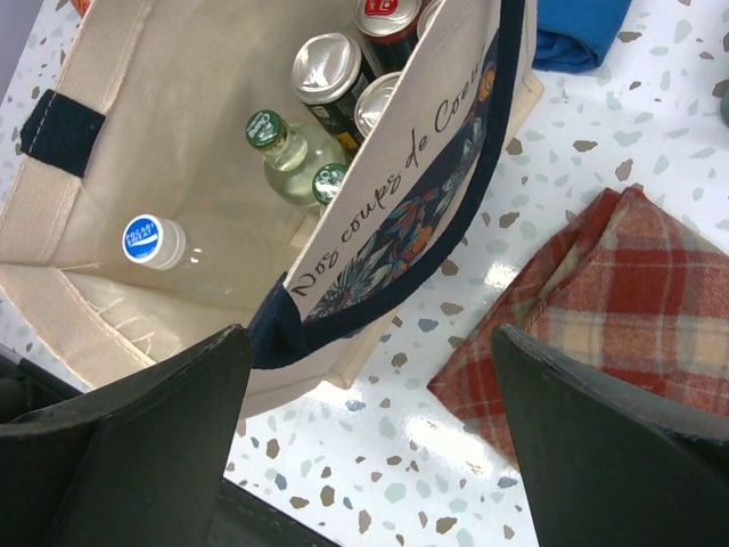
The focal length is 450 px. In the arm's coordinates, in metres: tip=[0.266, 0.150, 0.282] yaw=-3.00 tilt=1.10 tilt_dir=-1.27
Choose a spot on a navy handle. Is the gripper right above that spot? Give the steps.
Navy handle: at (281, 339)
Spot straight below the gripper: (457, 355)
Gap right in the picture ≈ -0.047 m
Gap up in the picture ≈ 0.001 m
Picture right, in the arm's axes = (cos(yaw), sin(yaw)) = (cos(-3.00), sin(-3.00)) = (-0.990, -0.141)
Picture up, in the arm's axes = (-sin(yaw), cos(yaw)) = (0.141, -0.990)
Move = gap right · picture right + gap up · picture up = -0.047 · (-0.990, -0.141) + 0.001 · (0.141, -0.990) = (0.047, 0.006) m
New position = tip + move = (0.266, 0.150) + (0.047, 0.006) = (0.313, 0.156) m
Distance to move = √(0.047² + 0.006²) = 0.047 m
Lined up (within 0.02 m)? 0.047 ≥ 0.02, so no
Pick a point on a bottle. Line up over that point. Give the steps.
Bottle: at (297, 148)
Spot straight below the gripper: (457, 355)
Gap right in the picture ≈ -0.091 m
Gap up in the picture ≈ 0.140 m
Picture right, in the arm's axes = (cos(yaw), sin(yaw)) = (cos(-3.00), sin(-3.00)) = (-0.990, -0.141)
Picture up, in the arm's axes = (-sin(yaw), cos(yaw)) = (0.141, -0.990)
Move = gap right · picture right + gap up · picture up = -0.091 · (-0.990, -0.141) + 0.140 · (0.141, -0.990) = (0.110, -0.126) m
New position = tip + move = (0.266, 0.150) + (0.110, -0.126) = (0.376, 0.024) m
Distance to move = √(0.110² + (-0.126)²) = 0.167 m
Lined up to begin with (within 0.02 m)? 0.167 ≥ 0.02, so no
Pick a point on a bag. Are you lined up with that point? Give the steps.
Bag: at (138, 131)
Spot straight below the gripper: (457, 355)
Gap right in the picture ≈ -0.164 m
Gap up in the picture ≈ 0.128 m
Picture right, in the arm's axes = (cos(yaw), sin(yaw)) = (cos(-3.00), sin(-3.00)) = (-0.990, -0.141)
Picture up, in the arm's axes = (-sin(yaw), cos(yaw)) = (0.141, -0.990)
Move = gap right · picture right + gap up · picture up = -0.164 · (-0.990, -0.141) + 0.128 · (0.141, -0.990) = (0.180, -0.104) m
New position = tip + move = (0.266, 0.150) + (0.180, -0.104) = (0.446, 0.046) m
Distance to move = √(0.180² + (-0.104)²) = 0.208 m
Lined up (within 0.02 m)? 0.208 ≥ 0.02, so no
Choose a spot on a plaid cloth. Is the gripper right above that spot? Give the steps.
Plaid cloth: at (623, 291)
Spot straight below the gripper: (457, 355)
Gap right in the picture ≈ 0.128 m
Gap up in the picture ≈ 0.044 m
Picture right, in the arm's axes = (cos(yaw), sin(yaw)) = (cos(-3.00), sin(-3.00)) = (-0.990, -0.141)
Picture up, in the arm's axes = (-sin(yaw), cos(yaw)) = (0.141, -0.990)
Move = gap right · picture right + gap up · picture up = 0.128 · (-0.990, -0.141) + 0.044 · (0.141, -0.990) = (-0.121, -0.062) m
New position = tip + move = (0.266, 0.150) + (-0.121, -0.062) = (0.145, 0.088) m
Distance to move = √((-0.121)² + (-0.062)²) = 0.136 m
Lined up (within 0.02 m)? 0.136 ≥ 0.02, so no
